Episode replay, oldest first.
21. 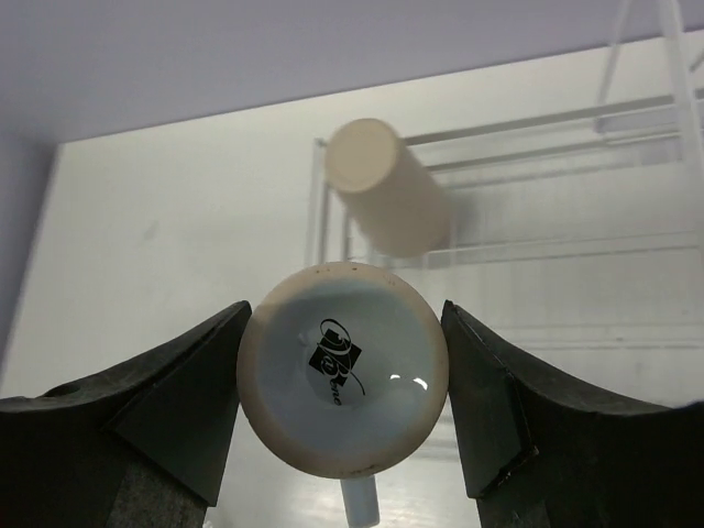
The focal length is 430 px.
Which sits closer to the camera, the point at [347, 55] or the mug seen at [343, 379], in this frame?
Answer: The mug seen at [343, 379].
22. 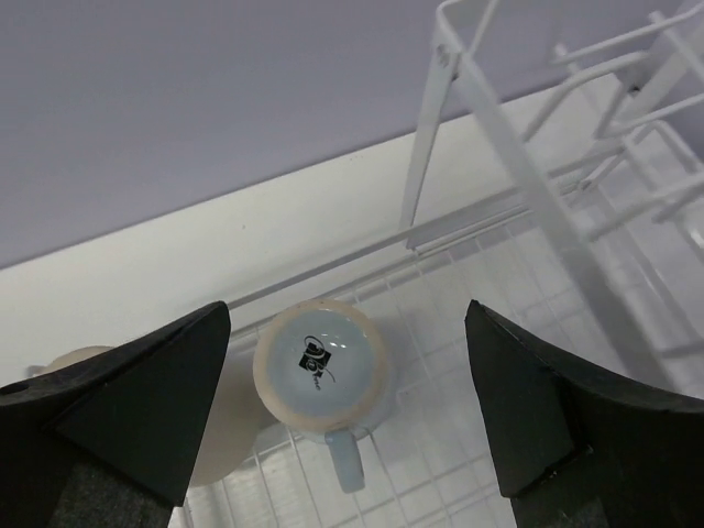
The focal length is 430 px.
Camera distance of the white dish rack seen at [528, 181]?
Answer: Roughly 13.4 cm.
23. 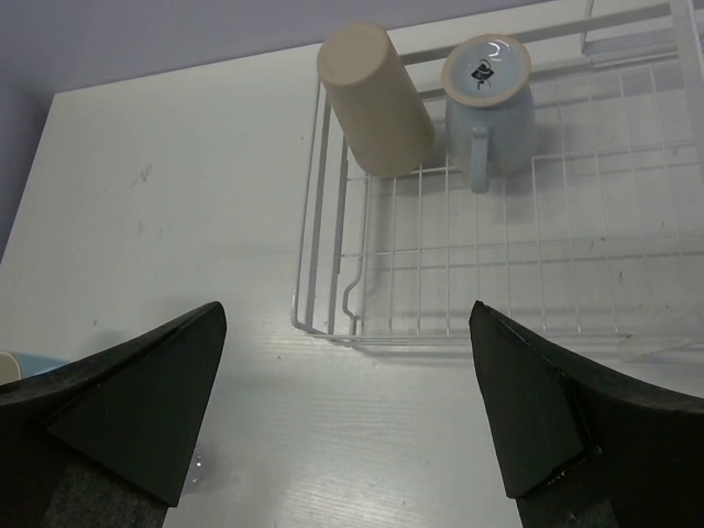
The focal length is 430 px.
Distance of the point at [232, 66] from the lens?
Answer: Roughly 62.1 cm.
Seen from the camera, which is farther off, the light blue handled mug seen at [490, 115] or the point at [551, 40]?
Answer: The point at [551, 40].
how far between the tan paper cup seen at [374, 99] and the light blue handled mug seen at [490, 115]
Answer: Roughly 9.1 cm.
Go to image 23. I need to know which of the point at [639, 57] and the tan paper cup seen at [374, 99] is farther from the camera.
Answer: The point at [639, 57].
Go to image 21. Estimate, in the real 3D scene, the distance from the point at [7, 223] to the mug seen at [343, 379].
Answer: Roughly 81.5 cm.
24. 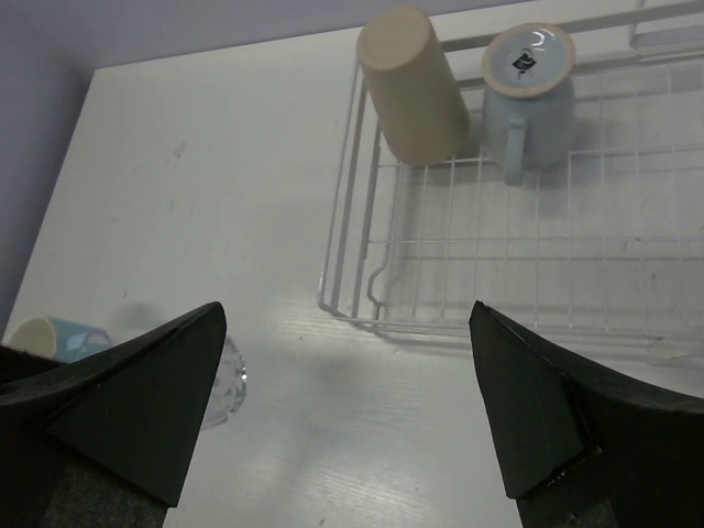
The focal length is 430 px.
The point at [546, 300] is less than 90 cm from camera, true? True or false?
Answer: True.
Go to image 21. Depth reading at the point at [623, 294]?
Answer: Roughly 38.3 cm.
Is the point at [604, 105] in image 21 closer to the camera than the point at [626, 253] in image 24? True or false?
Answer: True.
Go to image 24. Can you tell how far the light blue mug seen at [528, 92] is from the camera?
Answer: Roughly 31.5 cm.
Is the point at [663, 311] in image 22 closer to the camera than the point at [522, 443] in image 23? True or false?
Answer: False.
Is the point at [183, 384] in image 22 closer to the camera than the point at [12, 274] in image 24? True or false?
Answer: True.
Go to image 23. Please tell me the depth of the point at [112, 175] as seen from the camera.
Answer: Roughly 63.7 cm.
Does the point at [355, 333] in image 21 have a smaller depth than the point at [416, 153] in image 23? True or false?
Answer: True.
